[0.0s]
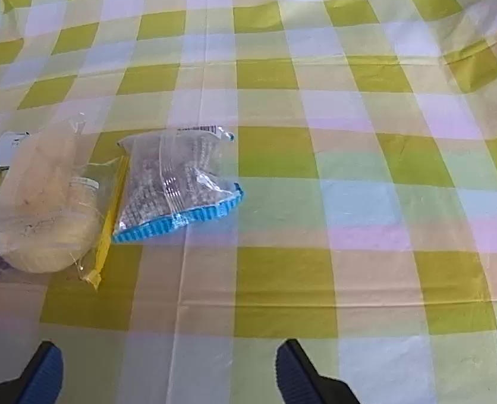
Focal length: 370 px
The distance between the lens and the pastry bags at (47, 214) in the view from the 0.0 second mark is 6.4 inches.
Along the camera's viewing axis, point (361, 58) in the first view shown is 13.6 inches out.
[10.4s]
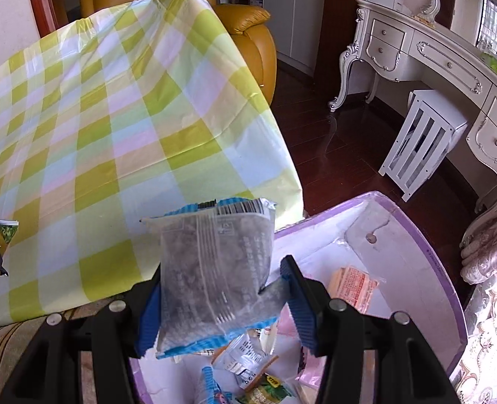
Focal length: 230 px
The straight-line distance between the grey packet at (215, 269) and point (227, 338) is 1.2 inches.
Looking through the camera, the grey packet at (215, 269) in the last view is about 3.5 inches away.
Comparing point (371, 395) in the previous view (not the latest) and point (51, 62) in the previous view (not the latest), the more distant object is point (51, 62) in the previous view (not the latest).
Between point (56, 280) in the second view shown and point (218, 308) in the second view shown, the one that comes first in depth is point (218, 308) in the second view shown.
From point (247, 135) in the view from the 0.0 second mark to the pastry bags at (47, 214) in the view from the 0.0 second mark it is 6.4 inches.
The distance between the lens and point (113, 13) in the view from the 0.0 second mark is 16.2 inches.
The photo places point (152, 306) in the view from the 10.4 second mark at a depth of 3.0 inches.
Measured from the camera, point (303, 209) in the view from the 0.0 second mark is 9.2 inches away.
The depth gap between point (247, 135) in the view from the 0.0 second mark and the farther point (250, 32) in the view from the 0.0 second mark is 4.2 inches.
